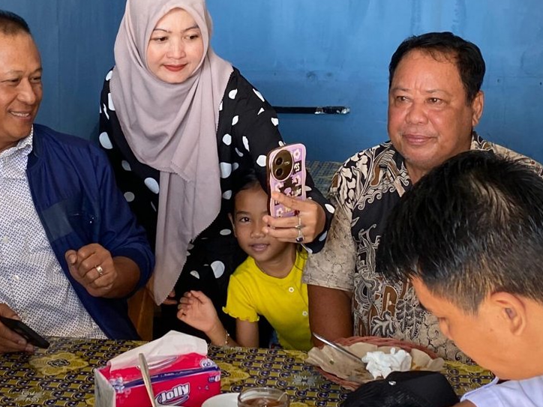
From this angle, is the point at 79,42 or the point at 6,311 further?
the point at 79,42

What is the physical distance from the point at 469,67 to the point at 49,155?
1.07 m

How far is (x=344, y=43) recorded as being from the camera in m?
4.68

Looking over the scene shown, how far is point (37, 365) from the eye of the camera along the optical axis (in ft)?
6.61

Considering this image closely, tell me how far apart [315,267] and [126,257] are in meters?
0.48

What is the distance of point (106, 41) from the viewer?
4.11 metres

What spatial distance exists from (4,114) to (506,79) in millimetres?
2830

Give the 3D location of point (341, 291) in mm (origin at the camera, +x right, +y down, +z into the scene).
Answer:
(170, 214, 2453)

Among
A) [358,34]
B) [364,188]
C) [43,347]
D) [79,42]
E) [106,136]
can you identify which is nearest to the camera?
[43,347]

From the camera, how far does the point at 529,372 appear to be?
1293 mm

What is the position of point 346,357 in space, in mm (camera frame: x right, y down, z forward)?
(147, 304, 2001)

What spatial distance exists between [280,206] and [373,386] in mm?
646

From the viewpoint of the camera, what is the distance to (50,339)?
7.13 feet

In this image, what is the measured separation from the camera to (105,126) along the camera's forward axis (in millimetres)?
2920

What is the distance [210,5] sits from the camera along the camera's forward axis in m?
4.72

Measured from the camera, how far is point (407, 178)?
2.45 m

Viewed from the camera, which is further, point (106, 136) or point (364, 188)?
point (106, 136)

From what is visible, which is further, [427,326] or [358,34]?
[358,34]

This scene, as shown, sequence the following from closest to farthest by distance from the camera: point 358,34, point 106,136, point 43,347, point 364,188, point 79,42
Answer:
point 43,347
point 364,188
point 106,136
point 79,42
point 358,34

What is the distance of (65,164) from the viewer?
8.32 ft

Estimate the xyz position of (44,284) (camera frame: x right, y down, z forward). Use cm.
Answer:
(-57, 20, 249)

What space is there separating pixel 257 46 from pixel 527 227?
11.8ft

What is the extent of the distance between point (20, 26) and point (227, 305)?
3.04ft
